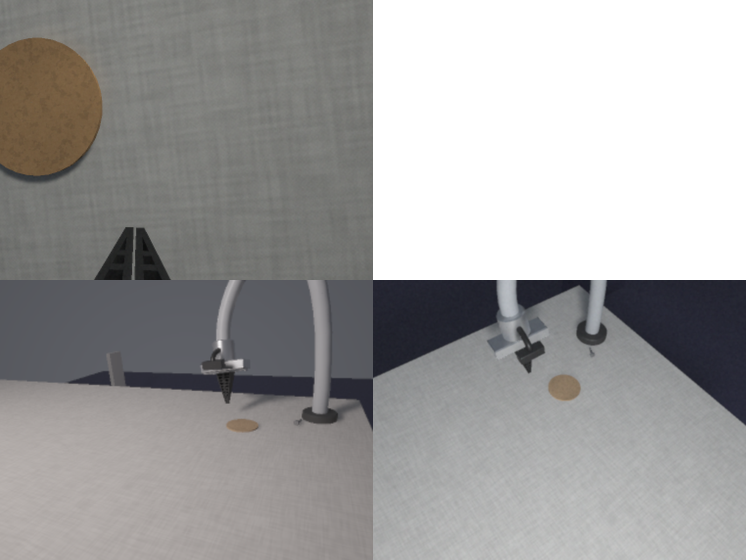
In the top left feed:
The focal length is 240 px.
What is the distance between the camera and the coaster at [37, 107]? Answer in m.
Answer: ~0.138m
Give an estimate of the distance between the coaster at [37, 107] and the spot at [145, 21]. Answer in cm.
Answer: ~8.4cm
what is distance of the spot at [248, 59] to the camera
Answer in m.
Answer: ~0.148m
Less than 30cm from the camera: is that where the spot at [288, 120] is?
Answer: yes
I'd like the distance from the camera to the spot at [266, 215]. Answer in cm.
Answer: ~14.9cm
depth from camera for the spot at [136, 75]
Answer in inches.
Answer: ~5.7in
